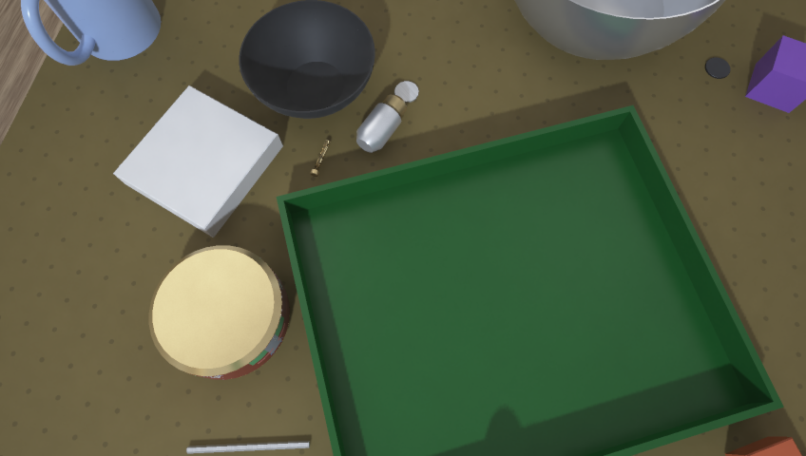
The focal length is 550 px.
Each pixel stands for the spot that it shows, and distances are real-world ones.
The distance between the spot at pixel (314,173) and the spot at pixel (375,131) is 2.2 inches.
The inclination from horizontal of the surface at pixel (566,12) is 87 degrees.
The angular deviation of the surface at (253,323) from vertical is 90 degrees.
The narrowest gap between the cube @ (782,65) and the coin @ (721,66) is 0.7 inches.
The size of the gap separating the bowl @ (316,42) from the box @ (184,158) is 0.6 inches.
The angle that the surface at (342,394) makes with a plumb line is 90 degrees.
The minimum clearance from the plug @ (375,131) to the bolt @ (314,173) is 0.9 inches.
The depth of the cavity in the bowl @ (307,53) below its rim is 1.5 inches.
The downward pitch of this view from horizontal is 70 degrees.
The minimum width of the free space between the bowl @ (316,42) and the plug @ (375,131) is 0.6 inches.
